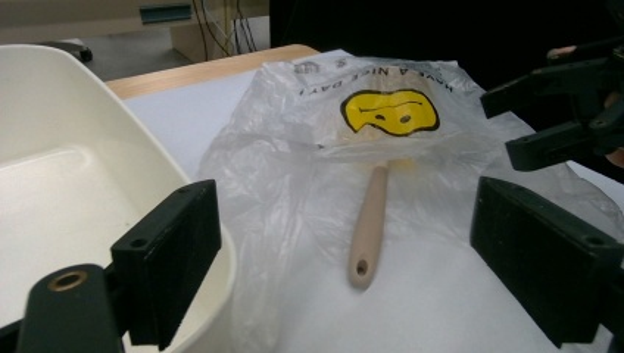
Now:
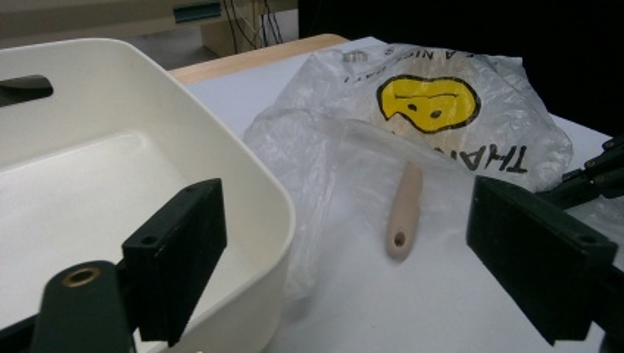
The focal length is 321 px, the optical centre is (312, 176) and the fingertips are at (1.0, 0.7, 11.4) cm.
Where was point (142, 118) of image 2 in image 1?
[84, 133]
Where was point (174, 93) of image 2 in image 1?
[112, 107]
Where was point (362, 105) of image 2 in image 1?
[327, 120]
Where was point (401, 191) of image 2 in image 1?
[363, 214]
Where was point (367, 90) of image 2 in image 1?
[329, 105]
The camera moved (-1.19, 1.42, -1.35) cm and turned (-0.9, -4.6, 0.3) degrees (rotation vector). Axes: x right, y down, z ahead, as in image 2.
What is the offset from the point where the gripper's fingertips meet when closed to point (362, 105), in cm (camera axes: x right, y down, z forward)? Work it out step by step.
Match in image 1: (327, 120)
Lens distortion: small
Without the rotation = (327, 120) rotated by (0.9, 4.6, -0.3) degrees = (353, 114)
Parallax in x = 353 − 362 = -9 px, too small to triangulate
Estimated depth ≈ 34.8 cm
Right of the camera = (x − centre x) × depth / focal length = (362 − 312) × 34.8 / 321 = 5.4 cm
Down from the camera = (y − centre y) × depth / focal length = (105 − 176) × 34.8 / 321 = -7.7 cm
Offset = (right, down, depth) − fingertips = (5.4, -7.7, 34.8) − (1.0, 0.7, 11.4) = (4.4, -8.4, 23.4) cm
If I closed now, would that point be between the fingertips? no
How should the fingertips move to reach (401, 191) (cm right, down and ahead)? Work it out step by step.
Match in image 1: (363, 214)
Lens distortion: small
Without the rotation = (363, 214) rotated by (0.9, 4.6, -0.3) degrees = (390, 209)
Parallax in y = 209 − 191 = 18 px
Pixels from centre = 209 − 176 = 33 px
Depth = (focal length × move down − pixels from centre × move ahead) / parallax = (321 × 1.42 − 33 × (-1.35)) / 18 = (455.82 − (-44.55)) / 18 = 500.37 / 18 = 27.8 cm
Right of the camera = (x − centre x) × depth / focal length = (401 − 312) × 27.8 / 321 = 7.7 cm
Down from the camera = (y − centre y) × depth / focal length = (191 − 176) × 27.8 / 321 = 1.3 cm
Offset = (right, down, depth) − fingertips = (7.7, 1.3, 27.8) − (1.0, 0.7, 11.4) = (6.7, 0.6, 16.4) cm
If I closed now, would that point be between the fingertips? no
